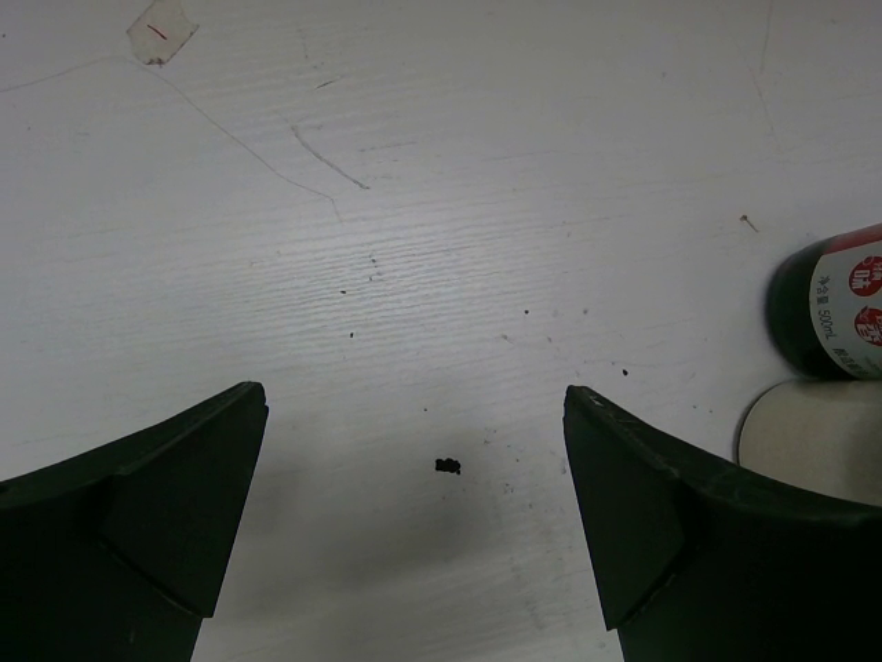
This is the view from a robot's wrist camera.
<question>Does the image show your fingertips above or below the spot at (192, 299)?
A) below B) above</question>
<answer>A)</answer>
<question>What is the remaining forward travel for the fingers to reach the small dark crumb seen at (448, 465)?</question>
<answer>1.7 centimeters</answer>
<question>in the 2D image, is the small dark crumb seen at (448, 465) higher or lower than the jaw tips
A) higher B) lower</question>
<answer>B)</answer>
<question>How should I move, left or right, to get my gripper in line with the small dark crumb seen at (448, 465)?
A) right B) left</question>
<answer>A)</answer>
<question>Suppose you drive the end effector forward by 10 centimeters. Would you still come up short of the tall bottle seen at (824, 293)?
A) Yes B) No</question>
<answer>B)</answer>
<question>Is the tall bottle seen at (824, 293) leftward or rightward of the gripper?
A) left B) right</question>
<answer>B)</answer>
